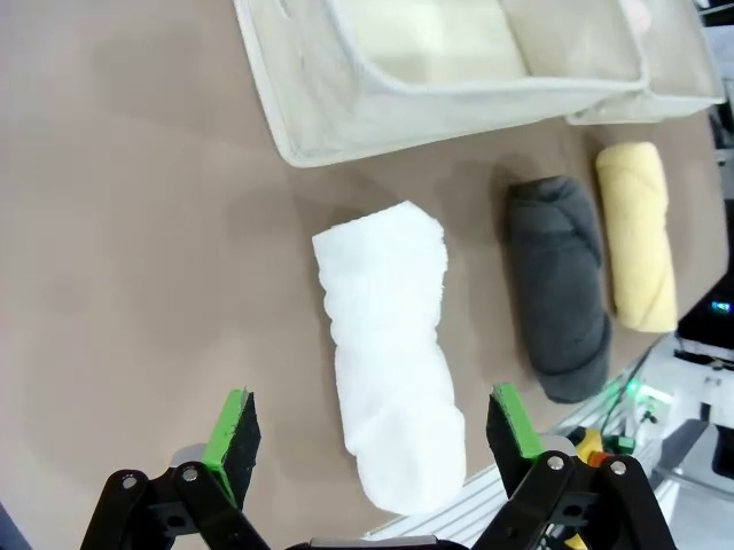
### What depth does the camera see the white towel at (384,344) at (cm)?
24.9 centimeters

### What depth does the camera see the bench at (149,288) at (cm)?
24.6 centimeters

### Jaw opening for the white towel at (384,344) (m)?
0.075 meters

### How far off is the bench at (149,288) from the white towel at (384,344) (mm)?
156 millimeters

